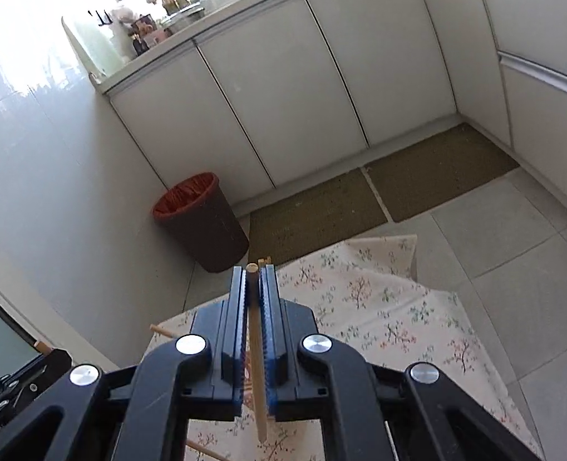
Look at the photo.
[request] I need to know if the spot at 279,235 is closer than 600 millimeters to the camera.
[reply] no
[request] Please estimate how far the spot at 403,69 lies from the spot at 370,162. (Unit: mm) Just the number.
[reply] 398
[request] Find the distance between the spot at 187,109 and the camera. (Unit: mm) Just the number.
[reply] 1140
